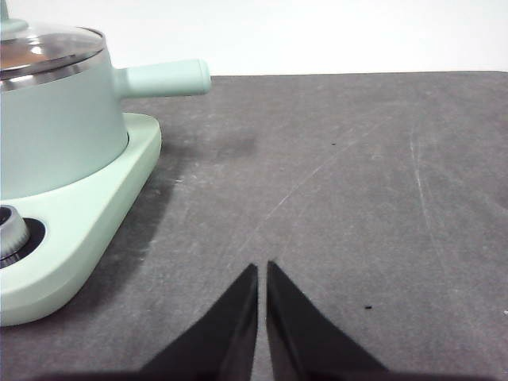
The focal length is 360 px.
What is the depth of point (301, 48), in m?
0.665
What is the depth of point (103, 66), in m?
0.286
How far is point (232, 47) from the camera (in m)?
0.666
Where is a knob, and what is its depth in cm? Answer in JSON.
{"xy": [14, 234], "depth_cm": 22.0}
